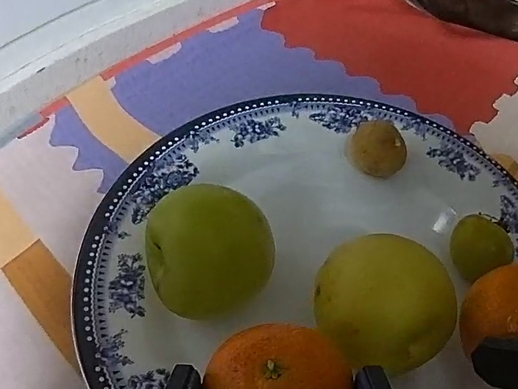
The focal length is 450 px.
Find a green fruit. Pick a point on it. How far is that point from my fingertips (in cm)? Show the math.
Where the fingertips would meet: at (276, 380), depth: about 13.1 cm
Green fruit: at (207, 239), depth: about 15.0 cm
Forward = object depth - fingertip depth = 15.0 - 13.1 = 1.9 cm
Right of the fingertips: about -2.3 cm
Down from the fingertips: about -4.3 cm
Straight-line distance = sqrt(forward^2 + right^2 + down^2) = sqrt(1.9^2 + (-2.3)^2 + (-4.3)^2) = 5.2 cm
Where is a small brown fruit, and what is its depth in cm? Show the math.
Pixel: (374, 146)
Opposite edges: (347, 149), (406, 149)
Span in pixels = 406 - 347 = 59 px
Real span: about 2.9 cm
Depth = focal length * real span / span in pixels = 450 * 2.9 / 59 = 22.1 cm
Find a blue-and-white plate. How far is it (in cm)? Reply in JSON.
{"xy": [276, 149], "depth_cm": 22.8}
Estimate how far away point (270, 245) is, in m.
0.168
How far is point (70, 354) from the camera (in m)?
0.168
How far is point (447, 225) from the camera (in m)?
0.205
